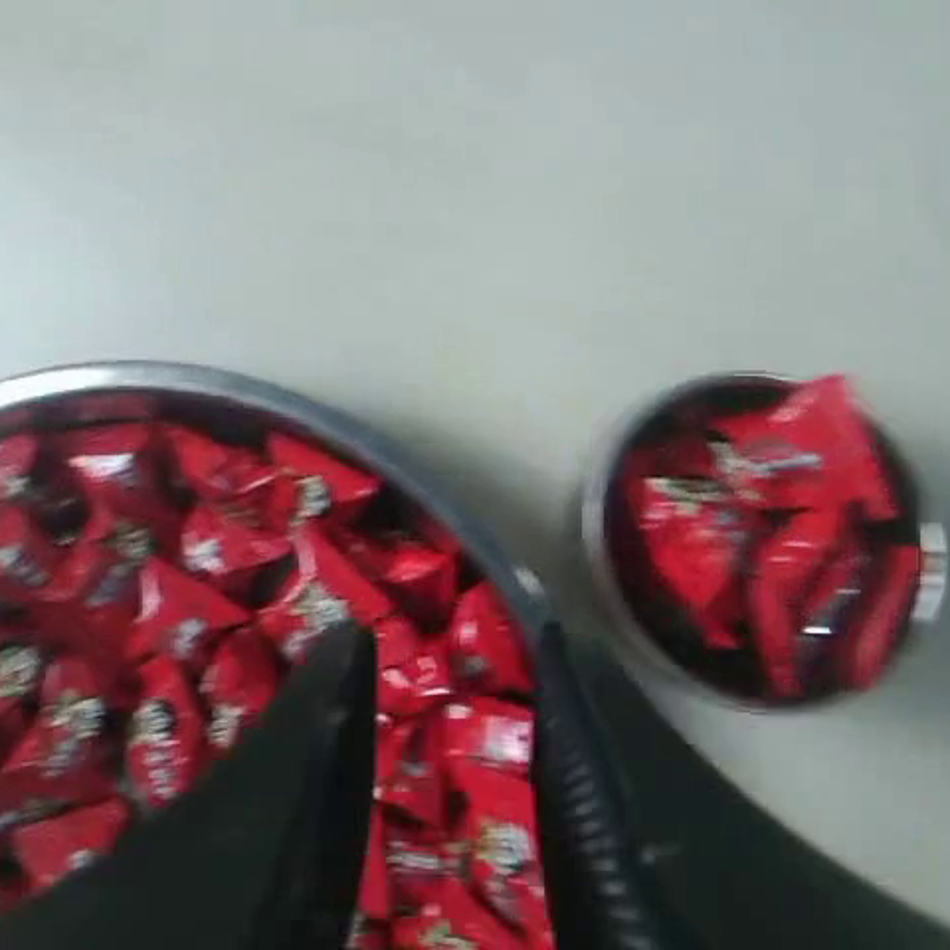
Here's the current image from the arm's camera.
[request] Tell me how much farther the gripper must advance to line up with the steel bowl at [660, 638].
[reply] About 66mm.
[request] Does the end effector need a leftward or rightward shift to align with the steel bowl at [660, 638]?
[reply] Right.
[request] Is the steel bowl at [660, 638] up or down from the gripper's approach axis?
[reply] Down.
